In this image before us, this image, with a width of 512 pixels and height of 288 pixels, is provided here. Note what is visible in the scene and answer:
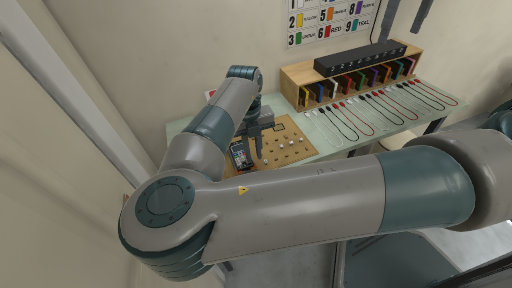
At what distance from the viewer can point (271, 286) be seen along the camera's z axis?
1.194 metres

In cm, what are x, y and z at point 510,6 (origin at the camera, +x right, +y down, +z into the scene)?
(141.1, -76.2, 117.7)

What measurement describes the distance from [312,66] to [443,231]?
134.0 cm

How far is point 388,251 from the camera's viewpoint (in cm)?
103.5

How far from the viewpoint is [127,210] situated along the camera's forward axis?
21.0cm

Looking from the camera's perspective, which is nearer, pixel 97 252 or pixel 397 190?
pixel 397 190

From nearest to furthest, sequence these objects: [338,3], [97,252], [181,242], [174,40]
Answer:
[181,242], [97,252], [174,40], [338,3]

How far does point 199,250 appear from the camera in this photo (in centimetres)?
20.6

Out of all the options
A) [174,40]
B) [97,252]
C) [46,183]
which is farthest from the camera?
[174,40]

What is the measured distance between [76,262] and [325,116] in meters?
0.815

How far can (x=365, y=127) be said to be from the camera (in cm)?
79.0

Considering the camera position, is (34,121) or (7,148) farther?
(34,121)

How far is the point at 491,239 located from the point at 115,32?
2137 millimetres

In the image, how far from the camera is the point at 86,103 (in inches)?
13.82

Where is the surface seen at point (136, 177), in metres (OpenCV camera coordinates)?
(-0.261, 0.073, 0.464)

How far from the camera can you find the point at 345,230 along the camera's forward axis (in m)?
0.216

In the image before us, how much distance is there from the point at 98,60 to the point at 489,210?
0.930 metres

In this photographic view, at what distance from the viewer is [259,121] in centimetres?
54.8

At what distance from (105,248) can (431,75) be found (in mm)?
1785

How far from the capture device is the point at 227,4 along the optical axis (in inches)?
27.48

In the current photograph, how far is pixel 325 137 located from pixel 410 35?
794mm

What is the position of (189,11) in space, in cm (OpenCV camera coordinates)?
(-21.1, -42.1, 67.4)

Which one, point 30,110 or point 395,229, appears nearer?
point 395,229
